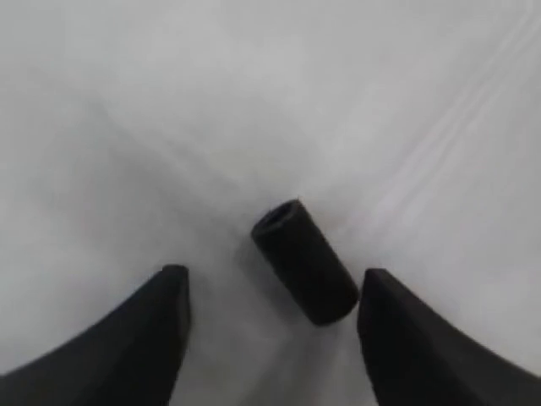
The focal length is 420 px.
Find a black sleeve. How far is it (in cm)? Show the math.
Position in the image: (303, 263)
Edge pixels: (270, 212), (342, 317)
Size in pixels = √((342 − 270)² + (317 − 212)²) = 127 px
Actual size ≈ 3.5 cm
Distance = focal length × actual size / size in pixels = 420 × 3.5 / 127 = 11.6 cm
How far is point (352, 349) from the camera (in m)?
0.13
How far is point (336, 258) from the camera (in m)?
0.11
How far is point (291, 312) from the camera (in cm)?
12.5
